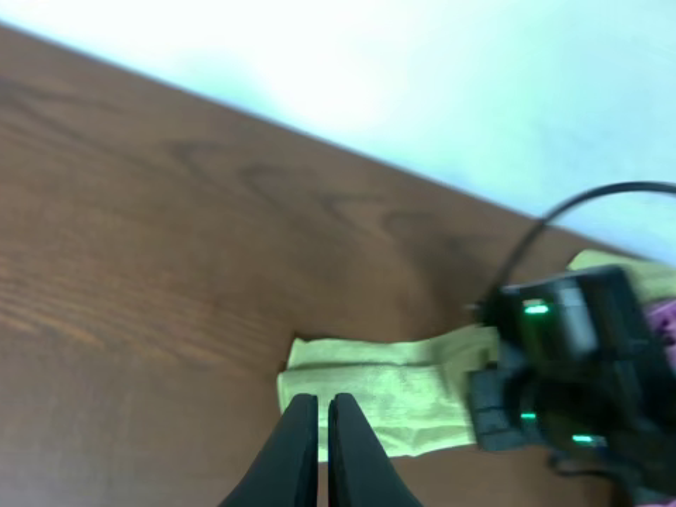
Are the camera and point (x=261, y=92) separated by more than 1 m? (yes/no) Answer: No.
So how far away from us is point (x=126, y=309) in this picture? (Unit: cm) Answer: I'd estimate 46.2 cm.
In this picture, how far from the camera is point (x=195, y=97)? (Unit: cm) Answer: Roughly 60.9 cm from the viewpoint.
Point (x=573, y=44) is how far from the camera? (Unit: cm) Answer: Point (x=573, y=44) sits about 53.7 cm away.
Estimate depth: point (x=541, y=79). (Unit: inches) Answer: Its depth is about 22.8 in.
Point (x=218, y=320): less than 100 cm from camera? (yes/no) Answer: Yes.
